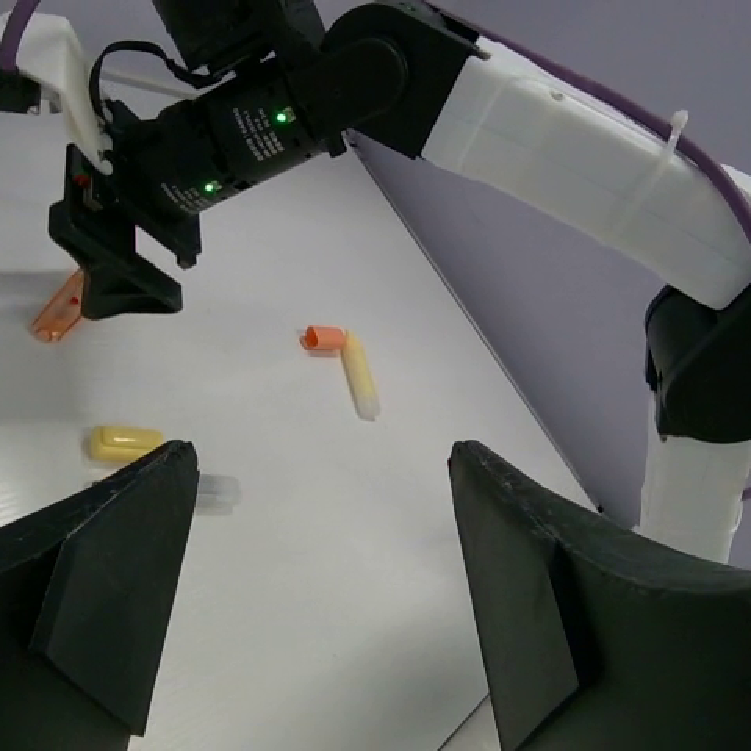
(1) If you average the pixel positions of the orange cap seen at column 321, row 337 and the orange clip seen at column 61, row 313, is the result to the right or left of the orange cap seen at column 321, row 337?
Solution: left
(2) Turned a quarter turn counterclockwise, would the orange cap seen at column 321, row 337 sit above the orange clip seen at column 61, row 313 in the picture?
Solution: yes
